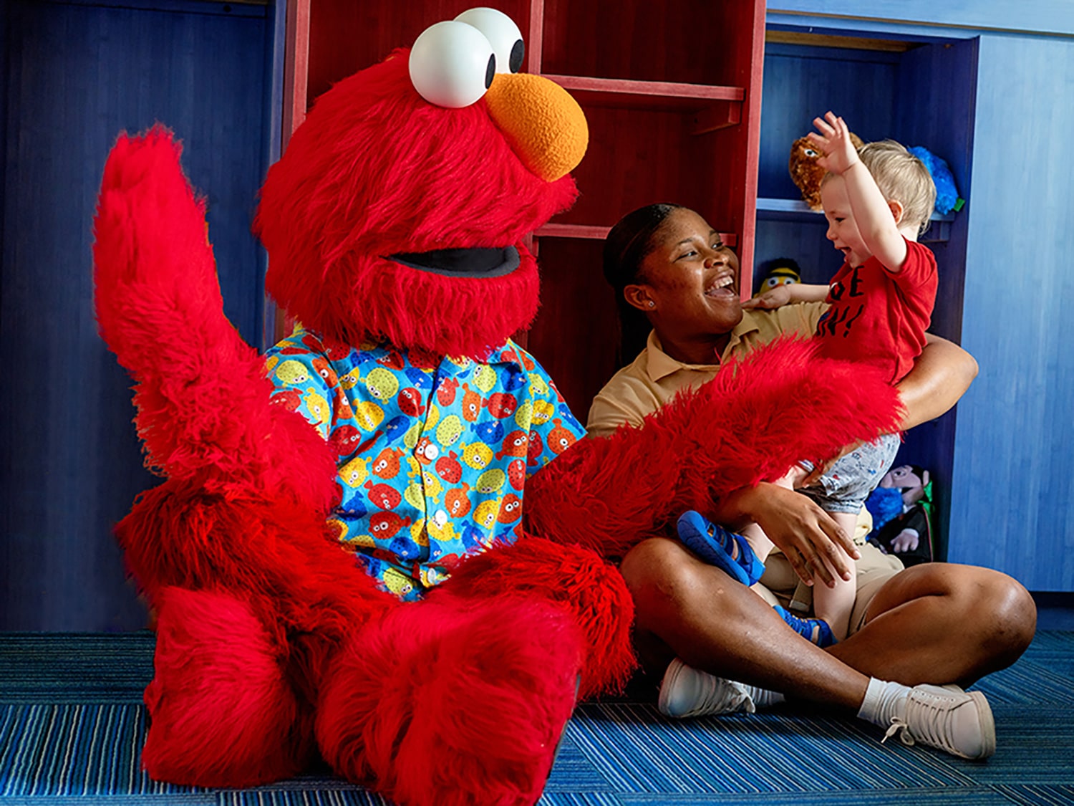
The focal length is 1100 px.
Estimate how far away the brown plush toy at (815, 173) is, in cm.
231.1
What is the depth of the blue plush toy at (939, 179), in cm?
222.9
